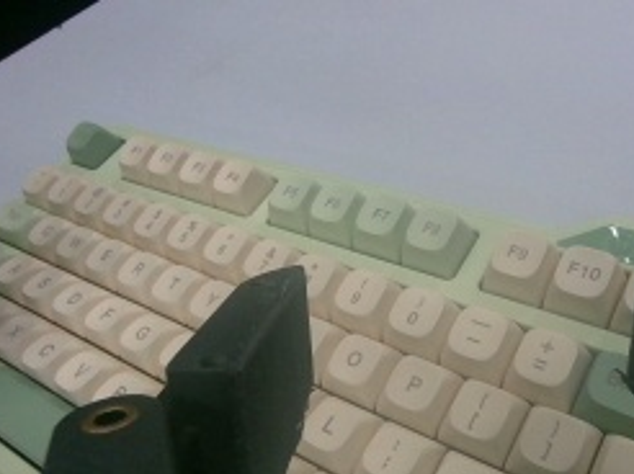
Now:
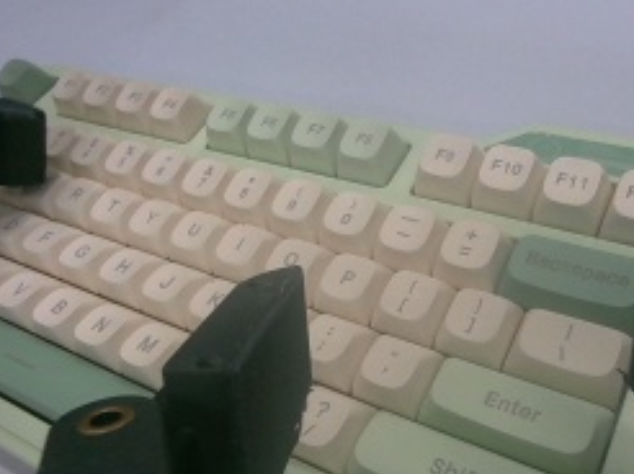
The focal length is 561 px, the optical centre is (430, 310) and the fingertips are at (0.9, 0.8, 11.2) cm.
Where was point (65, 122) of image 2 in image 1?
[129, 188]
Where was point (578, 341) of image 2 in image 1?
out of view
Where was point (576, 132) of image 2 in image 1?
out of view
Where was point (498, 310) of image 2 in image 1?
[577, 435]
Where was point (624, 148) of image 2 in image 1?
out of view
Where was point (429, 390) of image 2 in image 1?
out of view
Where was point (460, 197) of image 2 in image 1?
[531, 296]
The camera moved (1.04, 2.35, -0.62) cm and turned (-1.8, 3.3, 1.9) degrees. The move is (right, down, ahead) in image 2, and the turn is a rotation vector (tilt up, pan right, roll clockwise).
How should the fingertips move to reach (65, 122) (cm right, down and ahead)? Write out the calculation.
Match in image 1: (129, 188)
Lens distortion: small
With the camera's turn undone = (129, 188) rotated by (1.8, -3.3, -1.9) degrees = (79, 176)
Disparity in y = 176 - 122 = 54 px
Pixels from centre = 176 - 310 = -134 px
Depth = (focal length * move down - pixels from centre * move ahead) / disparity = (561 * 2.35 - (-134) * (-0.62)) / 54 = (1318.35 - 83.08) / 54 = 1235.27 / 54 = 22.9 cm
Right of the camera ≈ -15.0 cm
Down from the camera ≈ -7.8 cm
Offset = (right, down, depth) - fingertips = (-15.0, -7.8, 22.9) - (0.9, 0.8, 11.2) = (-15.9, -8.6, 11.7) cm
Between the fingers? no
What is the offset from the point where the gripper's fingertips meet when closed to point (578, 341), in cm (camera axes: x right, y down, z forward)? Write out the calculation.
Match in image 1: out of view, so can't triangulate
Depth by eye ≈ 12.7 cm
Right of the camera = (x - centre x) * depth / focal length = (578 - 430) * 12.7 / 561 = 3.4 cm
Down from the camera = (y - centre y) * depth / focal length = (341 - 310) * 12.7 / 561 = 0.7 cm
Offset = (right, down, depth) - fingertips = (3.4, 0.7, 12.7) - (0.9, 0.8, 11.2) = (2.5, -0.1, 1.5) cm
Between the fingers? maybe
